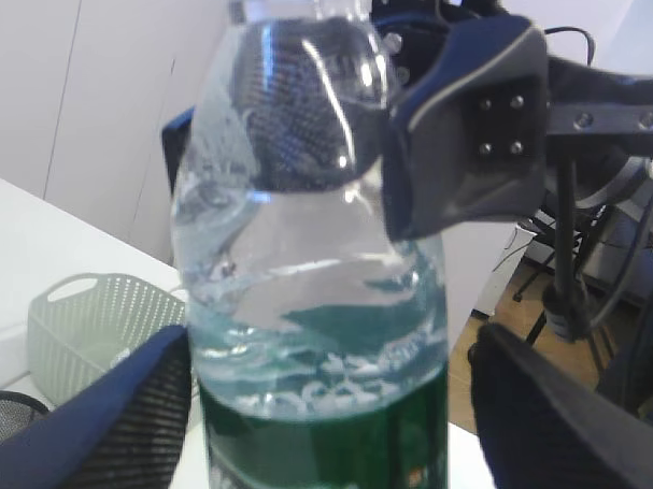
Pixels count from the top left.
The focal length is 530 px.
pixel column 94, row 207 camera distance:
1.493 metres.
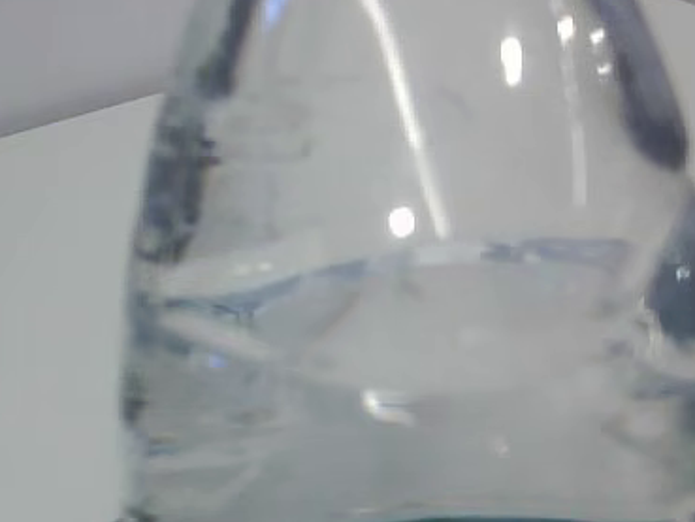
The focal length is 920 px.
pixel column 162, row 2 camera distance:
0.937 metres.
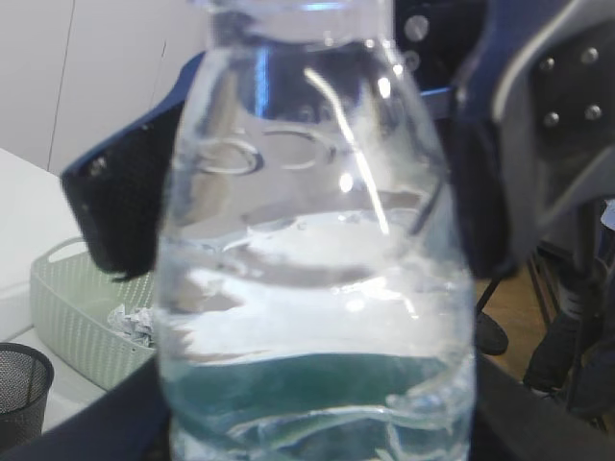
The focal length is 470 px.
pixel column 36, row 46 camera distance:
1.107 metres.
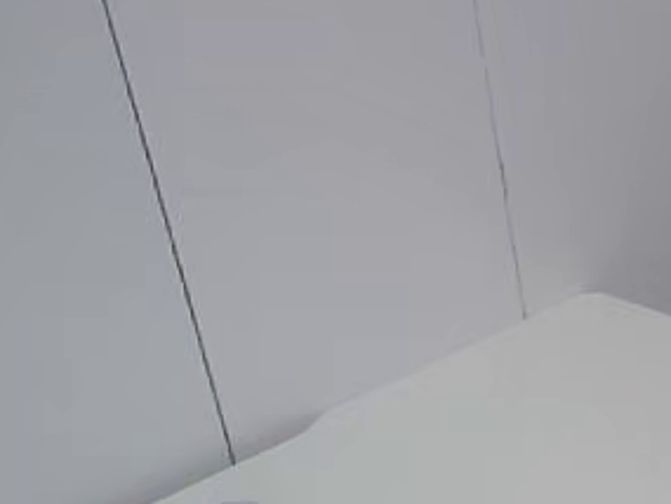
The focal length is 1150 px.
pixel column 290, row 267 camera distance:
1.240 metres.
